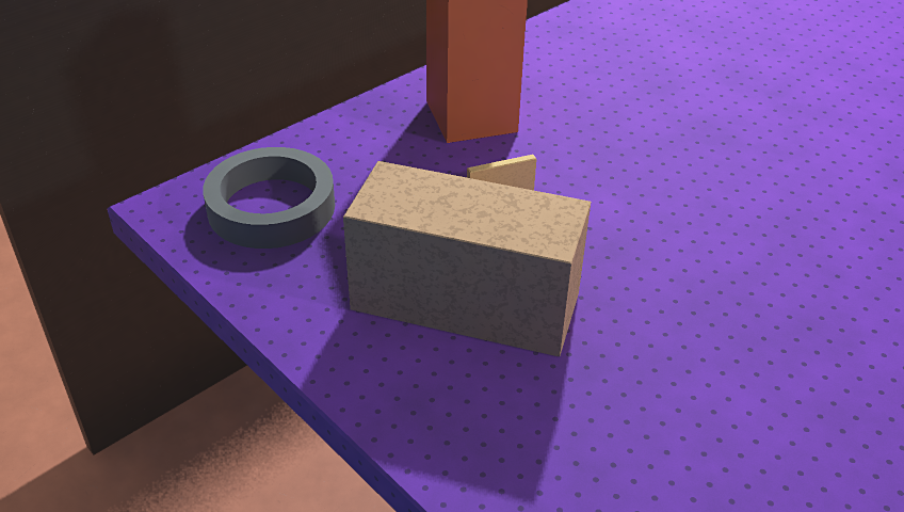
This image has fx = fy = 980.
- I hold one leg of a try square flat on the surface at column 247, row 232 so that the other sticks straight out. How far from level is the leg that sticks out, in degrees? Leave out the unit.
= 0
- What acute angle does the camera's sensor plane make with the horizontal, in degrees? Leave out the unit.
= 49
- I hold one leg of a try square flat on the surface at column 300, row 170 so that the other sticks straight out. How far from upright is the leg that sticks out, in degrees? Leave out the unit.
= 90
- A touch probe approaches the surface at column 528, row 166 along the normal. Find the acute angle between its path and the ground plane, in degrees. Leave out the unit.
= 1
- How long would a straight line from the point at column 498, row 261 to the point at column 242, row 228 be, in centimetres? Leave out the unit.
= 22.1
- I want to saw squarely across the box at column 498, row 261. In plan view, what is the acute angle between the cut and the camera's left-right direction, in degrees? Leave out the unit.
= 74
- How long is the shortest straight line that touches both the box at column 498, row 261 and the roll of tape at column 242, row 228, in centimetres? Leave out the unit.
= 5.6
